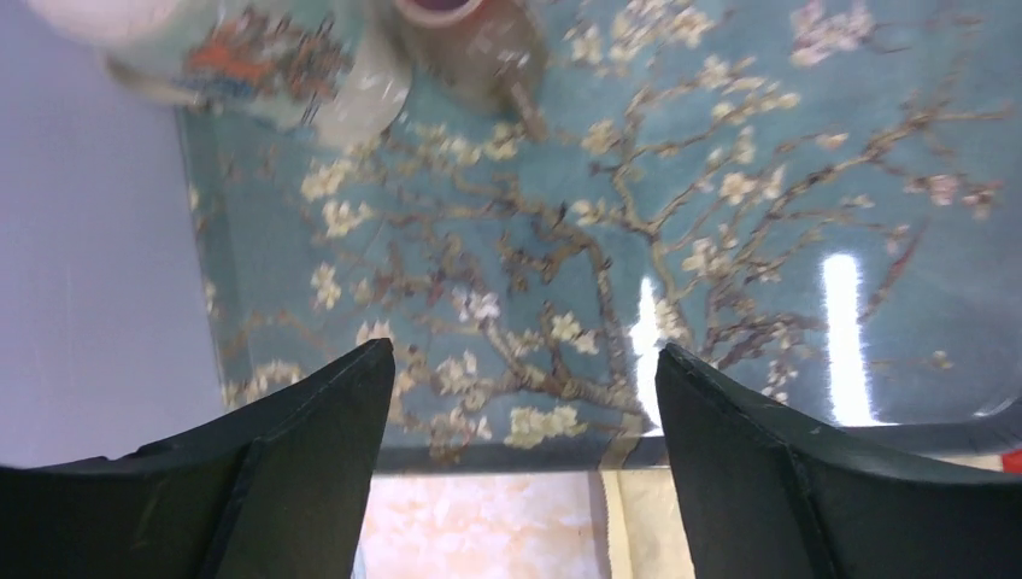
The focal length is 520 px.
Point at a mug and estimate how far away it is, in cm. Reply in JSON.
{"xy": [299, 63], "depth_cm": 20.0}
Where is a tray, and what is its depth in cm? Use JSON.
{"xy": [757, 211], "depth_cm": 26.5}
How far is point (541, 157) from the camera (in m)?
0.276
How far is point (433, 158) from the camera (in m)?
0.284
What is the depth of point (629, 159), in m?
0.270
